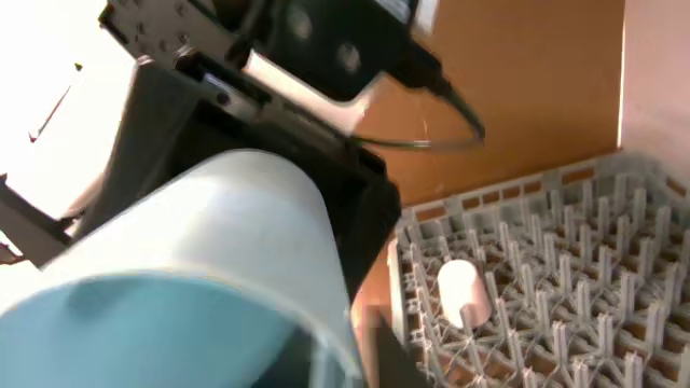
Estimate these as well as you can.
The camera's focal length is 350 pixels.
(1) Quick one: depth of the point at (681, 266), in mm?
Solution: 489 millimeters
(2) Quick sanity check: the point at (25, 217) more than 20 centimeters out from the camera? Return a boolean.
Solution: True
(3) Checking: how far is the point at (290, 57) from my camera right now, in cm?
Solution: 12.6 centimeters
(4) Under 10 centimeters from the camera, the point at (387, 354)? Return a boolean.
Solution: True
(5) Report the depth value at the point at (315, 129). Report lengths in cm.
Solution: 14.0 centimeters
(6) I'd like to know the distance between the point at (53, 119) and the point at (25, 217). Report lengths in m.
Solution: 0.091 meters
